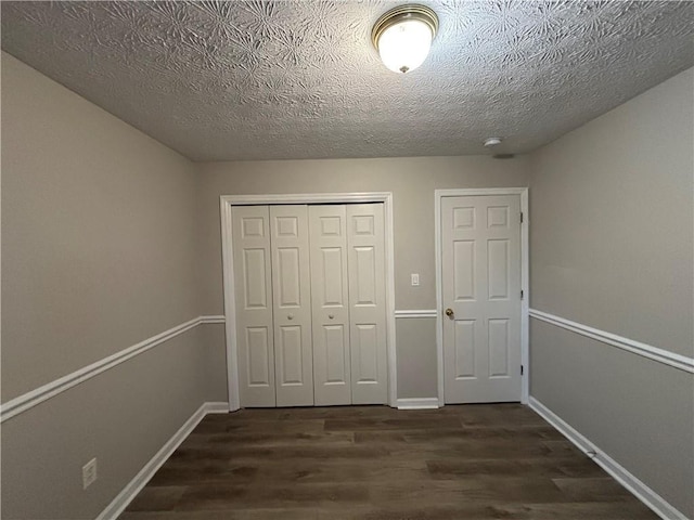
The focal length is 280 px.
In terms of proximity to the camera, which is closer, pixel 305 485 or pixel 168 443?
pixel 305 485

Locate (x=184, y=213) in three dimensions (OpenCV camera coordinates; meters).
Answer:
(-1.41, -0.40, 2.45)

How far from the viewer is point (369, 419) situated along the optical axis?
2492 mm

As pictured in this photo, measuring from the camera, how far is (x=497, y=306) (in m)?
2.67

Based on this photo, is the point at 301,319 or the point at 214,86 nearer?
the point at 214,86

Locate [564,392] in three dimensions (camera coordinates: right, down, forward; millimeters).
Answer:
(1721, 1052, 2230)

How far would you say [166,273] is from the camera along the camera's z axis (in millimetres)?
2178

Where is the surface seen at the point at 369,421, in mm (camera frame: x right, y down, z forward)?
(194, 1416, 2461)

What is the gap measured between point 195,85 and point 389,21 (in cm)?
100

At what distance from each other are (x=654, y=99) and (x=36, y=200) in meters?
3.11

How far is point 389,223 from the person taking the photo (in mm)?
2650

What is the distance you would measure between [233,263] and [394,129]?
6.04 ft

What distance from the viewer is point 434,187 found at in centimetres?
264

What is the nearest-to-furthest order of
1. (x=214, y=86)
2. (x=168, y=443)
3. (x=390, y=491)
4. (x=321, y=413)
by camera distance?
(x=214, y=86), (x=390, y=491), (x=168, y=443), (x=321, y=413)

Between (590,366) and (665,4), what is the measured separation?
2.01 m

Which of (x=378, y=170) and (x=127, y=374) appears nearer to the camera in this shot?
(x=127, y=374)

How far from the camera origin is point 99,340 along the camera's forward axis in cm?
156

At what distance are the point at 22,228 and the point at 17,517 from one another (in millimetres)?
1194

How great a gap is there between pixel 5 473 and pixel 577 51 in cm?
293

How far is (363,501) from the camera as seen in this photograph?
1.67 meters

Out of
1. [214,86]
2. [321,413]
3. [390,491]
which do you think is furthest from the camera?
[321,413]

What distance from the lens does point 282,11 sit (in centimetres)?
99

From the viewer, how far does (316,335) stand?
8.93 ft
